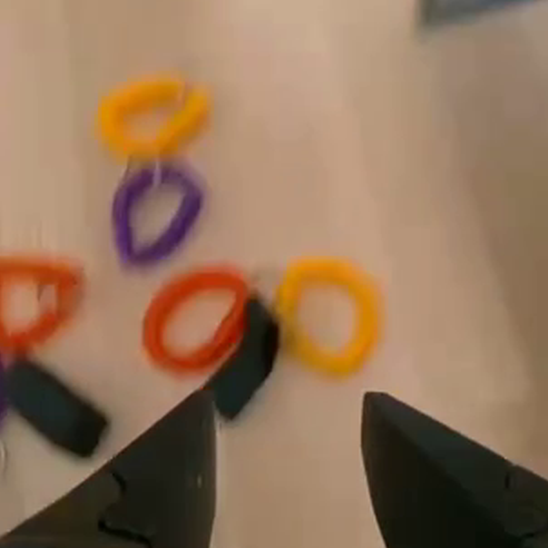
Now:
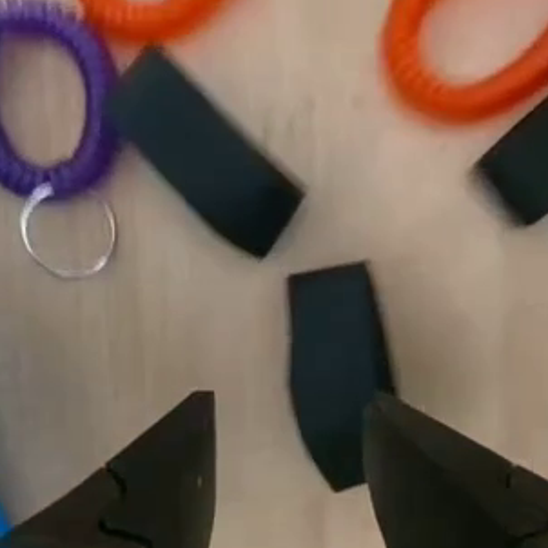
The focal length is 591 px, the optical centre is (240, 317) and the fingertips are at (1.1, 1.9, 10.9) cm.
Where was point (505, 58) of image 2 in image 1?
[207, 337]
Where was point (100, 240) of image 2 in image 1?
out of view
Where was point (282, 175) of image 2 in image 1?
[96, 411]
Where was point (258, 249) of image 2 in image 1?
[86, 452]
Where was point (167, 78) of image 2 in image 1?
[31, 367]
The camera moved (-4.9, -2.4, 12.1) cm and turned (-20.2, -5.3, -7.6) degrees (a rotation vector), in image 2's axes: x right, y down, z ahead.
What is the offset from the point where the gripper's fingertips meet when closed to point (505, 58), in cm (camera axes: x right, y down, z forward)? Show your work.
In image 1: (207, 337)
Lens distortion: small
Corrected for the turn = (207, 337) rotated by (20.2, 5.3, 7.6) degrees = (274, 121)
Disparity in x = 274 - 505 = -231 px
Pixels from centre = 274 - 240 = 34 px
Depth = (focal length · move right - pixels from centre · move ahead) / disparity = (591 · (-4.9) - 34 · 12.1) / (-231) = (-2895.9 - 411.4) / (-231) = -3307.3 / (-231) = 14.3 cm
Right of the camera = (x - centre x) · depth / focal length = (505 - 240) · 14.3 / 591 = 6.4 cm
Down from the camera = (y - centre y) · depth / focal length = (58 - 317) · 14.3 / 591 = -6.3 cm
Offset = (right, down, depth) - fingertips = (6.4, -6.3, 14.3) - (1.1, 1.9, 10.9) = (5.3, -8.2, 3.4) cm
Between the fingers? no
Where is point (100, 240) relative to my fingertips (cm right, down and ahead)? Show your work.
In image 1: out of view, so can't triangulate
Estimated depth ≈ 15.9 cm
Right of the camera = (x - centre x) · depth / focal length = (100 - 240) · 15.9 / 591 = -3.8 cm
Down from the camera = (y - centre y) · depth / focal length = (240 - 317) · 15.9 / 591 = -2.1 cm
Offset = (right, down, depth) - fingertips = (-3.8, -2.1, 15.9) - (1.1, 1.9, 10.9) = (-4.9, -4.0, 5.0) cm
Between the fingers? no
